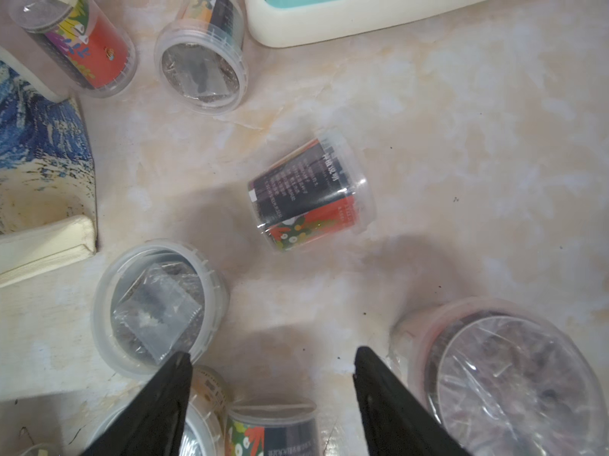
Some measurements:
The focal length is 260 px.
From the viewpoint of this photo, the upright jar near (157, 306) is 0.138 m away.
Comparing point (479, 348) and point (120, 139), the smaller distance from the camera belongs to point (479, 348).
The actual distance between point (153, 188) and the upright jar near (157, 306) is close to 0.116 m.
Point (238, 103) appears at a camera distance of 0.229 m.
Looking at point (330, 203) and point (153, 188), what sits nearer the lens is point (330, 203).
Relative to the camera, point (128, 120) sits at a depth of 0.224 m.
Looking through the camera, point (56, 50) is about 0.180 m away.
